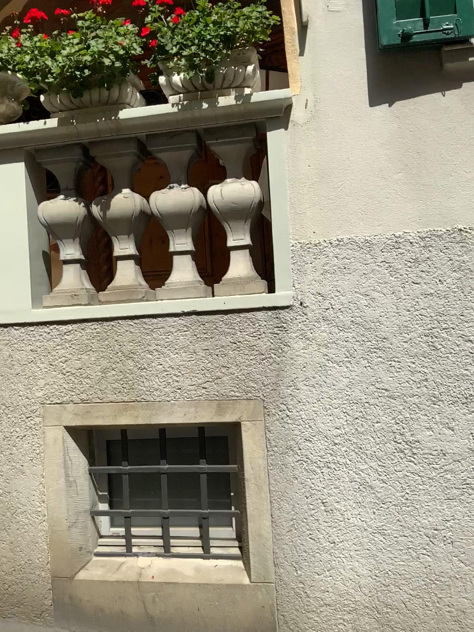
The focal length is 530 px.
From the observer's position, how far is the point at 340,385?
2.26 meters

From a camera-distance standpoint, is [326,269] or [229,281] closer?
[326,269]

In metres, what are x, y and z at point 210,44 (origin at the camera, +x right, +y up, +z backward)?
(-0.12, 1.17, -2.28)

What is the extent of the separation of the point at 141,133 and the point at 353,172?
96 cm

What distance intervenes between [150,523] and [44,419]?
2.37 feet

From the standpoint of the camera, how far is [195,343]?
7.80ft

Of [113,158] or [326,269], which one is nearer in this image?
[326,269]

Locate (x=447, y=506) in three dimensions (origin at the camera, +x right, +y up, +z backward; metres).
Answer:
(0.86, -0.79, -2.18)

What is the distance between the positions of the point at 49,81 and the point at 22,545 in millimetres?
2146

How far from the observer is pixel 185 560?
2441mm

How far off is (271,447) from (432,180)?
4.35ft

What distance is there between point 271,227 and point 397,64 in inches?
34.1

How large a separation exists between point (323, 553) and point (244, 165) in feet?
5.77

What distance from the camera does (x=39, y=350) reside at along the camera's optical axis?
2.49m

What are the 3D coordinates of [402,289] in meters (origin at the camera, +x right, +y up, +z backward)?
(0.69, 0.11, -2.22)

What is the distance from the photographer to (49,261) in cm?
257

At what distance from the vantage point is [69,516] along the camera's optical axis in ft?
8.07

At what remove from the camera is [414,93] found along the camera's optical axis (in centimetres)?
222

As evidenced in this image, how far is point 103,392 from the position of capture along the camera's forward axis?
7.99 feet

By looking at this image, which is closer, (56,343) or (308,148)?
(308,148)

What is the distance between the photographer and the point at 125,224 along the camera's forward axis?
2434mm
